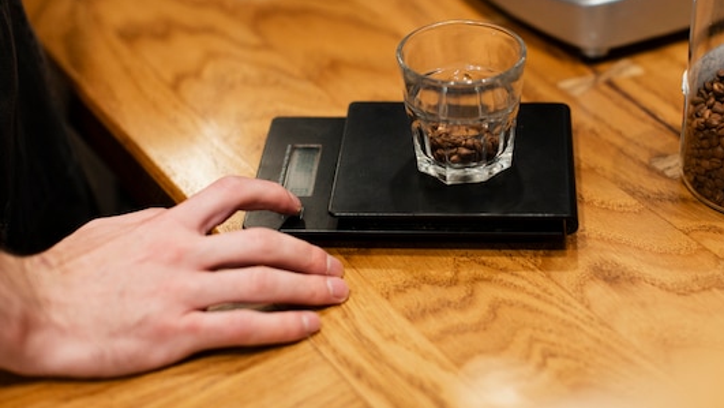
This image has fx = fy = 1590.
Find the depth of the glass tumbler @ (462, 97). Report lengths in mm. Number only.
890
In this picture, how far from the camera is point (360, 89)? Report lengths in mm. Number only.
1063
Who's closer to the camera, point (229, 322) or point (306, 100)?
point (229, 322)
